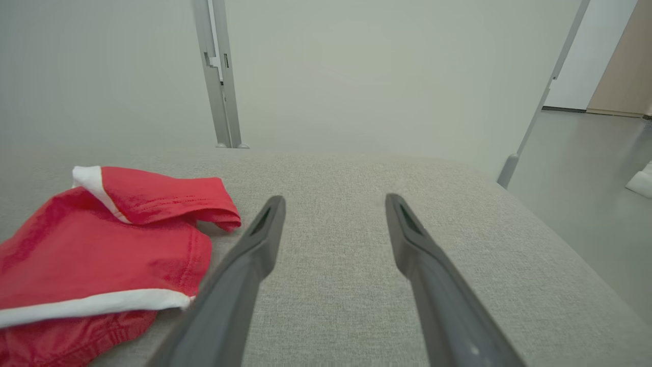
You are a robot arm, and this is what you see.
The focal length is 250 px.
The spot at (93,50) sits 67 centimeters from the camera.
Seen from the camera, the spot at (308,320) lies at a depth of 20 centimeters.
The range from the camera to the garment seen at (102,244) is 19 centimeters.
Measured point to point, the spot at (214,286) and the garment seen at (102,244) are 19 centimeters apart.
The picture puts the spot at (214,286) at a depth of 7 centimeters.
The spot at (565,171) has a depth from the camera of 172 centimeters.
